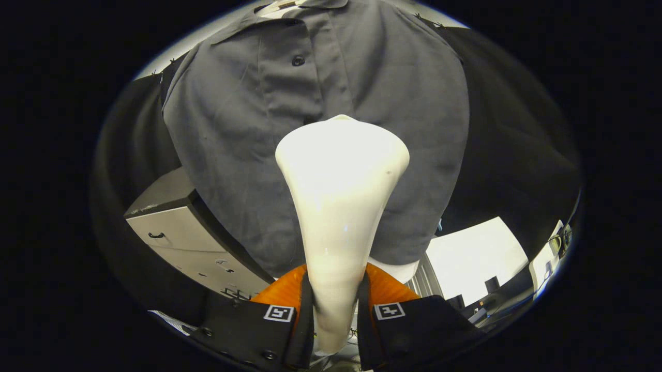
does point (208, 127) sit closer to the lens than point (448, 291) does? Yes.
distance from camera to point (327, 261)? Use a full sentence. Looking through the camera, point (327, 261) is about 3.9 inches away.
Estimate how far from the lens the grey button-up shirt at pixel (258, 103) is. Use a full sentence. The image puts the grey button-up shirt at pixel (258, 103) at a depth of 7.2 inches.
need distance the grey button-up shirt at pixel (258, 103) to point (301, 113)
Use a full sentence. Measured point to point, the grey button-up shirt at pixel (258, 103) and point (301, 113) are 2.6 inches apart.
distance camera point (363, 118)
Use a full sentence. Looking through the camera, point (363, 118) is about 8.0 inches away.
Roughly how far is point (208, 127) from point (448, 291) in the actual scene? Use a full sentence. The segment joining point (208, 127) and point (448, 291) has a length of 34.7 inches.
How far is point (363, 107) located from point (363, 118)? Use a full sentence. The estimated distance from point (363, 118) to point (363, 107) is 0.7 inches.
